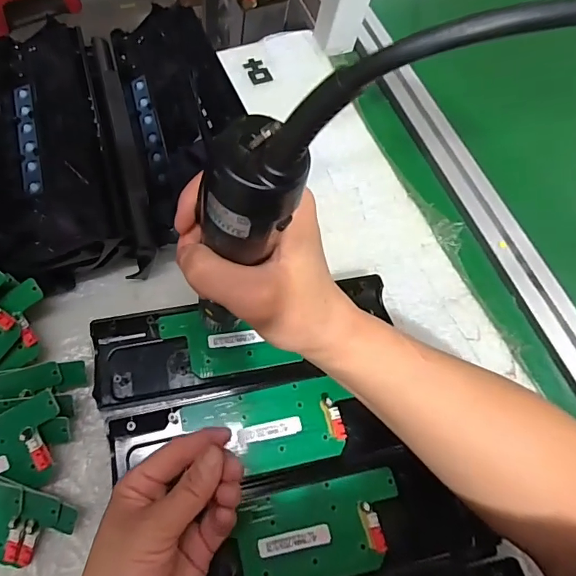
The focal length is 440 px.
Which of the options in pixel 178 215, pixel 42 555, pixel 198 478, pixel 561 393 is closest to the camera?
pixel 178 215

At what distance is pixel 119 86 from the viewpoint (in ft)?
1.240

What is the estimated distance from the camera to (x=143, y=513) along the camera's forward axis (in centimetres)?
25.5

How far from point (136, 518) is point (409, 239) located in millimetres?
327

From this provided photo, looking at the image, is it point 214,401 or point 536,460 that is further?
point 214,401

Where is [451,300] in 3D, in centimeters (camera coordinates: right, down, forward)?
(14.0, 0.4, 43.7)

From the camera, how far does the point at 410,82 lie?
52.7 centimetres

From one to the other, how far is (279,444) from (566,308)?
29.2 cm

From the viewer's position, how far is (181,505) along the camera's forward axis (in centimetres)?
25.9

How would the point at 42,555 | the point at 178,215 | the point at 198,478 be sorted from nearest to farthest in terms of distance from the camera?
the point at 178,215 < the point at 198,478 < the point at 42,555

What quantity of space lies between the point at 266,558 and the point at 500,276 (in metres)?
0.313

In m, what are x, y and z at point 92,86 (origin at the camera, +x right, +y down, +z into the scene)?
(-0.180, -0.186, 0.360)

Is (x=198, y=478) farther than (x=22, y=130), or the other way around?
(x=22, y=130)

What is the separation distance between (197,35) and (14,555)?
1.510 ft

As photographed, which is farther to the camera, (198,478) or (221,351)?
(221,351)

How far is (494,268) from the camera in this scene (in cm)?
46.1

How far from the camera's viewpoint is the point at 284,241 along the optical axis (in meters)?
0.216

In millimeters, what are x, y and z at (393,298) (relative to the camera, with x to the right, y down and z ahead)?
(89, 4, 424)

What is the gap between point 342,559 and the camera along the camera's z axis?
0.344 m

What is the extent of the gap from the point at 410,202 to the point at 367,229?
0.058 m

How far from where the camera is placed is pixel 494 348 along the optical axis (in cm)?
42.6

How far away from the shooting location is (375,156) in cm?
47.8

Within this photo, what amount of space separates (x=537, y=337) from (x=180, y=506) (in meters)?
0.339
